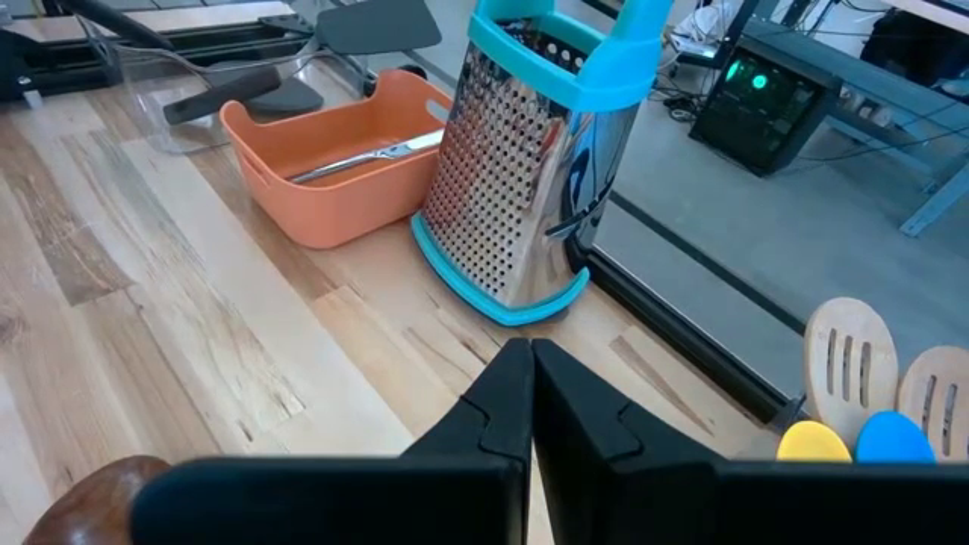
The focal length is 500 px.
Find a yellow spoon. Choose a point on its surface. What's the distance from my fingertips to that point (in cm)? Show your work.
Where the fingertips would meet: at (533, 358), depth ≈ 10.9 cm
Yellow spoon: at (812, 444), depth ≈ 26.7 cm
Forward = object depth - fingertip depth = 26.7 - 10.9 = 15.8 cm
Right of the fingertips ≈ 16.8 cm
Down from the fingertips ≈ 7.4 cm
Straight-line distance = √(forward² + right² + down²) = √(15.8² + 16.8² + 7.4²) = 24.2 cm
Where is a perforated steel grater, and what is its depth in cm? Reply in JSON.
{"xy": [556, 80], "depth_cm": 27.9}
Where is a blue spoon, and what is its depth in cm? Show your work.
Pixel: (894, 441)
Edge pixels: (859, 436), (924, 436)
Size in pixels = 924 - 859 = 65 px
Physical size ≈ 3.5 cm
Depth = focal length × physical size / size in pixels = 500 × 3.5 / 65 = 26.9 cm
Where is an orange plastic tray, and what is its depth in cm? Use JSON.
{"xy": [327, 211], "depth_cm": 38.3}
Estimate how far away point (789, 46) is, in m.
2.437
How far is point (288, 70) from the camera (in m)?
0.515
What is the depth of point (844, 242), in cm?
227.5
